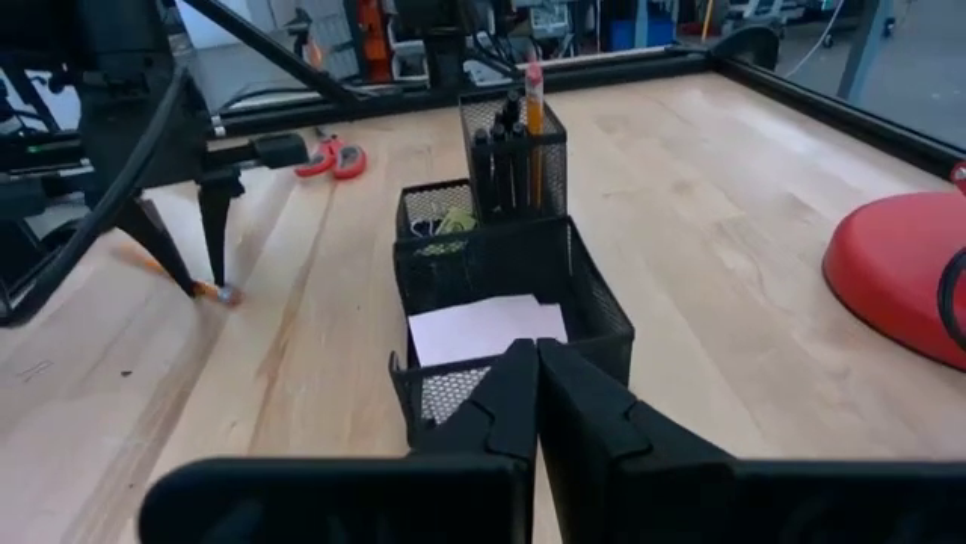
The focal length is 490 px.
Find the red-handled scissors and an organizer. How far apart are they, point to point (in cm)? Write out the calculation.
Red-handled scissors: at (340, 157), depth ≈ 50.8 cm
Organizer: at (480, 105), depth ≈ 32.5 cm
Gap in the image plane ≈ 14.8 cm
Depth gap = 50.8 − 32.5 = 18.3 cm
Straight-line distance = √(gap in the image plane² + depth gap²) = √(14.8² + 18.3²) = 23.5 cm
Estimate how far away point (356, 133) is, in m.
0.590
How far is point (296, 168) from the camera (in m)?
0.496
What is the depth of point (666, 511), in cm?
4.4
